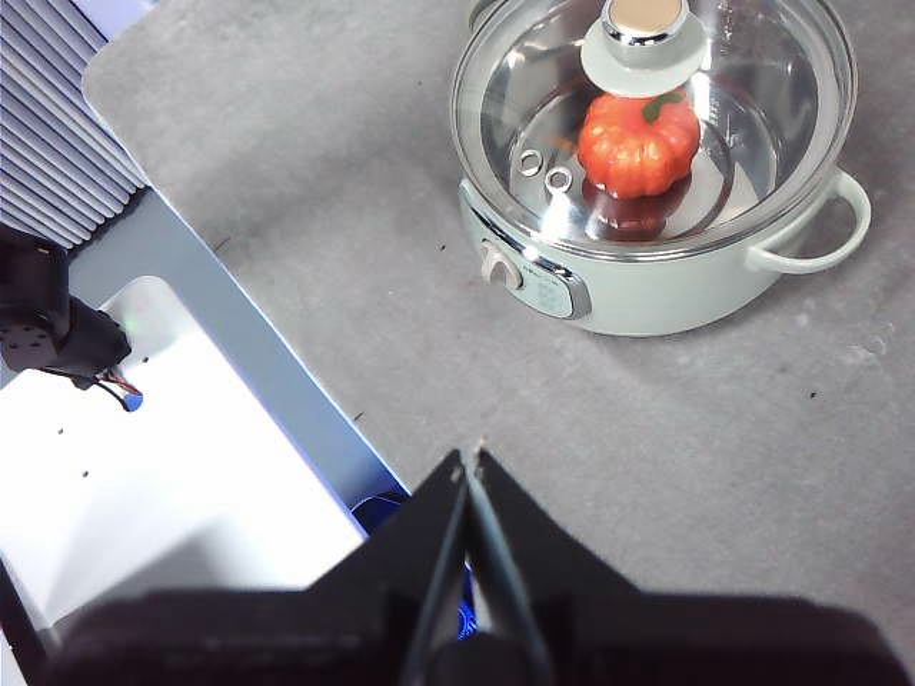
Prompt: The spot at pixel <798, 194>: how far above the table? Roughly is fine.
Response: It's 134 mm up.

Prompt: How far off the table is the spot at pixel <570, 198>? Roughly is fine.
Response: Its height is 29 mm.

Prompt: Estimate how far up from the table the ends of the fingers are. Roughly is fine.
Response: I'd estimate 334 mm.

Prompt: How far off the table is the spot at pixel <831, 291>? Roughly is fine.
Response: Its height is 0 mm.

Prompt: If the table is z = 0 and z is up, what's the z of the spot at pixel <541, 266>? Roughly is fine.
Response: Its height is 110 mm.

